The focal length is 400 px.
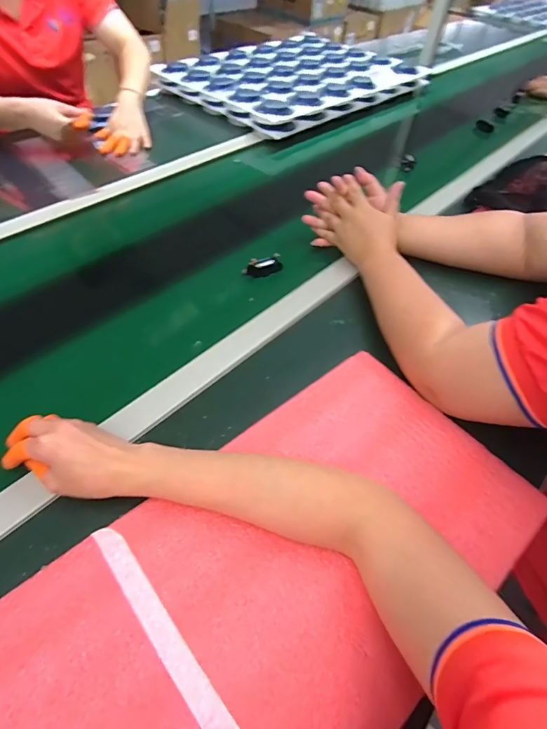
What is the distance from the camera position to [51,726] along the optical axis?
0.269 m

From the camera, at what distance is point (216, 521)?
0.365m

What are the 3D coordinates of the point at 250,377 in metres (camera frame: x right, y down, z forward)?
(-0.028, 0.016, 0.488)

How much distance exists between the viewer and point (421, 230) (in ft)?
2.081

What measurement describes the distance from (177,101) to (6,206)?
0.577 m

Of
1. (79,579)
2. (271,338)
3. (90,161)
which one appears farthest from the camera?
(90,161)

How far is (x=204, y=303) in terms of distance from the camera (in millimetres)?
1025

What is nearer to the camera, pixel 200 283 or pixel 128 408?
pixel 128 408

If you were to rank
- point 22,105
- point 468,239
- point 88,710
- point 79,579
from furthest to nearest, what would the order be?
point 22,105
point 468,239
point 79,579
point 88,710

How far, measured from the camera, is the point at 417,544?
0.280m

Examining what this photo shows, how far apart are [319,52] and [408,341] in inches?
48.49

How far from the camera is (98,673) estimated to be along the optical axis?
0.289 metres

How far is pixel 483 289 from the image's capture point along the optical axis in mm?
620

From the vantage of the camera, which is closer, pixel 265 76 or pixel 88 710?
pixel 88 710

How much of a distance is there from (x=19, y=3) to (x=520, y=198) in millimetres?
1154

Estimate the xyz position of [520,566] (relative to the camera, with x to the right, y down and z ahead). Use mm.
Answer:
(330, 270, 530)

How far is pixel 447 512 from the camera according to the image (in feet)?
1.278

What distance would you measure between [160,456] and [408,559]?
22.4 centimetres

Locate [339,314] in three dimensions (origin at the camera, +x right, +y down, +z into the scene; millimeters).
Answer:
(95, -72, 572)

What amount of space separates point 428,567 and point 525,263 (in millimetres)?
519

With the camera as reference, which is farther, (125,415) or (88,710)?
(125,415)

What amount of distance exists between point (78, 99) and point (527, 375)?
1.251 metres

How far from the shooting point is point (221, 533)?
358mm
